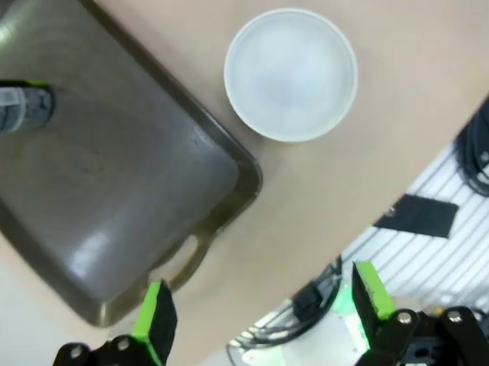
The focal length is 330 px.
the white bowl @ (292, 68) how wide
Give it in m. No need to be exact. 0.12m
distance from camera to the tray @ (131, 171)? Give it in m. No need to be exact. 0.33m
